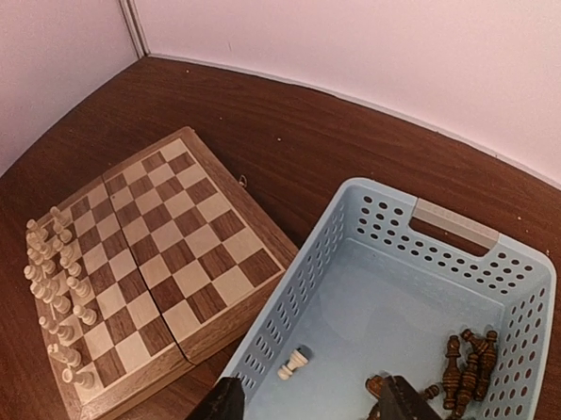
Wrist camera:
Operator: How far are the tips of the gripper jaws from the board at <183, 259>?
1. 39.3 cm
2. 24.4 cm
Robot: 2
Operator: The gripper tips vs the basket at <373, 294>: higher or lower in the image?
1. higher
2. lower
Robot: 2
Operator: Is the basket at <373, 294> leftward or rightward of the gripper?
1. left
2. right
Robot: 2
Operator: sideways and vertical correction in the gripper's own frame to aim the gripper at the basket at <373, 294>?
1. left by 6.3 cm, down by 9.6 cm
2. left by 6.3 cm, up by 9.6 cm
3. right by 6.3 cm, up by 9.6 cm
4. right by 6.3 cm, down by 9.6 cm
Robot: 4
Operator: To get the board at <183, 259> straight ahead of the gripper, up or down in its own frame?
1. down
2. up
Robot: 1
